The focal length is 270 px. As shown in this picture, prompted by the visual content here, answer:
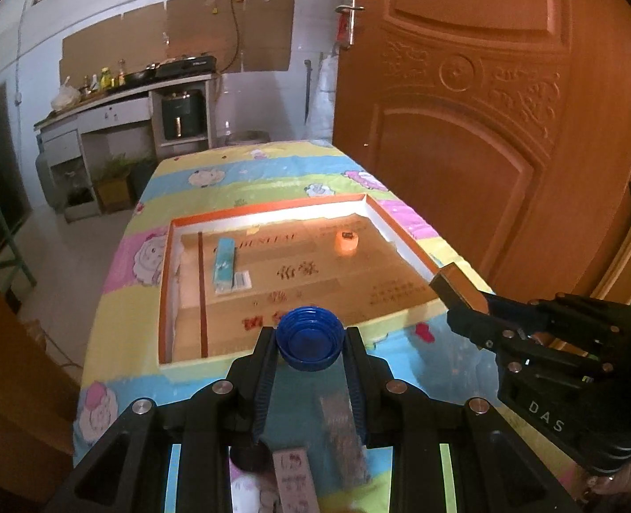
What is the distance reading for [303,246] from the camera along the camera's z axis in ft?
1.161

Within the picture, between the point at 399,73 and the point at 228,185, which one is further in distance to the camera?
the point at 399,73

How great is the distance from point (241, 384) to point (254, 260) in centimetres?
25.9

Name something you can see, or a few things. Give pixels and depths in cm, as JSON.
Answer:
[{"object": "round blue plastic bottle cap", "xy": [309, 337], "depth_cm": 11.4}]

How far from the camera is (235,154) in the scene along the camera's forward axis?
657 millimetres

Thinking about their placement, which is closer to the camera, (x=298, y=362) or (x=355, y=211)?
(x=298, y=362)

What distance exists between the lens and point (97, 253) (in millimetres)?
1128

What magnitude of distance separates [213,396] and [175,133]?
1691mm

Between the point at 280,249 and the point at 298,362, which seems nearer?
the point at 298,362

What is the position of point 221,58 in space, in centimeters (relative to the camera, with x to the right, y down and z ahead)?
(-63.6, -136.1, 142.7)

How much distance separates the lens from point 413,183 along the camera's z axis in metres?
0.682

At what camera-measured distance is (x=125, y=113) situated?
42.11 inches

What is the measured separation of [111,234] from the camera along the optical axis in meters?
1.253

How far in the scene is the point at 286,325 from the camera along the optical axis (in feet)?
0.383

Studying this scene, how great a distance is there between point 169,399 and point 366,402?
19.6 cm

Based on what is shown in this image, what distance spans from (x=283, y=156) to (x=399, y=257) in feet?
1.408

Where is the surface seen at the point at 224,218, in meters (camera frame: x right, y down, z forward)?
(-0.127, -0.054, 0.364)

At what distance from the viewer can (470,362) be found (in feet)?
0.758
